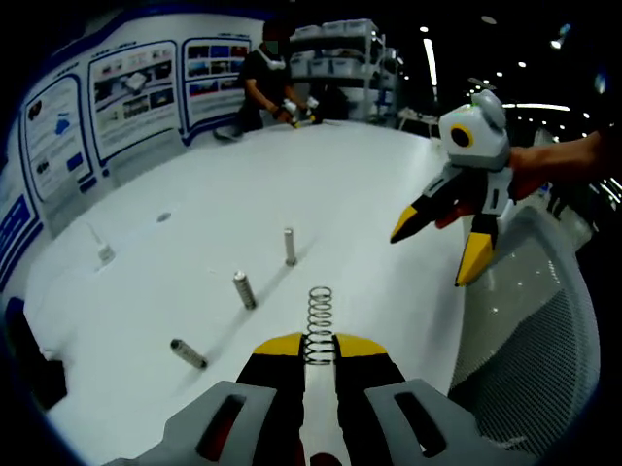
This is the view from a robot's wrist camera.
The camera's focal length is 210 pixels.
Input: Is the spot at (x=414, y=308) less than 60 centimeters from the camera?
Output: yes
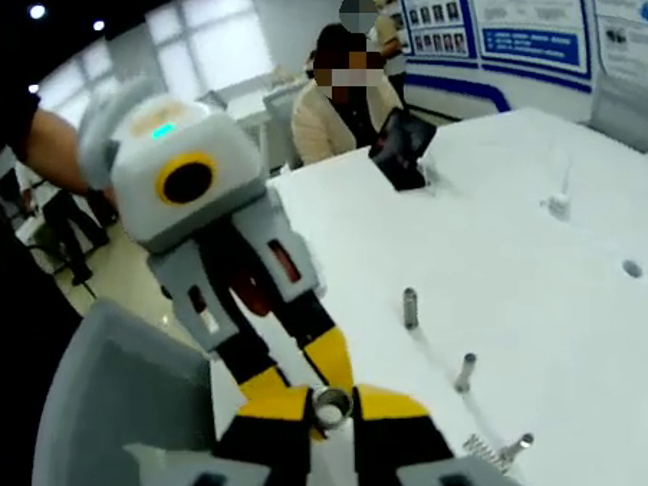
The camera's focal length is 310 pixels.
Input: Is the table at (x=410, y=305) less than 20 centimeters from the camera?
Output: no
